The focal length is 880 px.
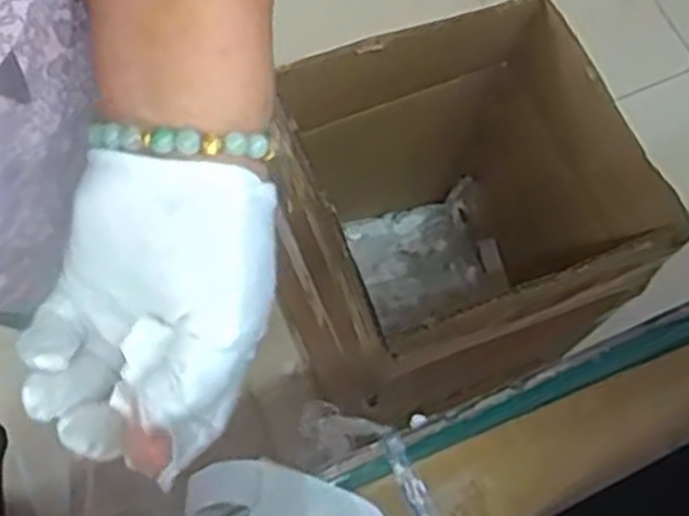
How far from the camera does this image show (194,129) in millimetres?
300

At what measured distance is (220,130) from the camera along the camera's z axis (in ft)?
1.00

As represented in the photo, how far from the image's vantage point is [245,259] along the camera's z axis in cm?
30.1

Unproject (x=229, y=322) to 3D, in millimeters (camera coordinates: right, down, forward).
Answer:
(-39, 21, 298)

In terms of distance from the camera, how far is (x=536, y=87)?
840 millimetres

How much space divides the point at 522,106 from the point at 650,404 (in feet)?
1.82

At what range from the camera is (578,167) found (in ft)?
2.62

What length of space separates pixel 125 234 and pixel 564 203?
623 millimetres

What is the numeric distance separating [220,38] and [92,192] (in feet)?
0.24

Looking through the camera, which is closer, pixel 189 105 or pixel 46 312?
pixel 189 105

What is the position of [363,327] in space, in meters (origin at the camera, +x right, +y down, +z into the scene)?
(0.014, 0.051, 0.669)

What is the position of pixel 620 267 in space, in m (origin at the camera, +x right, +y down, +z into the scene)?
(0.217, 0.006, 0.700)

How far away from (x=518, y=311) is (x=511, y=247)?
1.149ft

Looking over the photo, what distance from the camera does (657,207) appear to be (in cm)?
68.9

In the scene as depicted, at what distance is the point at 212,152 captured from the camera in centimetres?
30.0

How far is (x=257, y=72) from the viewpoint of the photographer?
0.31 meters

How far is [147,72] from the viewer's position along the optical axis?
0.991 feet

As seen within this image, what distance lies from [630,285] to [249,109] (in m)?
0.53

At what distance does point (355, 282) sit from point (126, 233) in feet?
1.20
